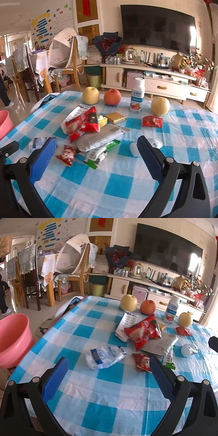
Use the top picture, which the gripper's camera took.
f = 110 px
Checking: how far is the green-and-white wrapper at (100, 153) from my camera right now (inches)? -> around 9.3 inches
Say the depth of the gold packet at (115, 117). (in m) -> around 0.373 metres
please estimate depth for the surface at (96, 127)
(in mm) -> around 292 millimetres
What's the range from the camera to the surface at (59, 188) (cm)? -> around 16.9 centimetres
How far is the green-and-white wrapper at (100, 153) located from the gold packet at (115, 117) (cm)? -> around 16.3 centimetres
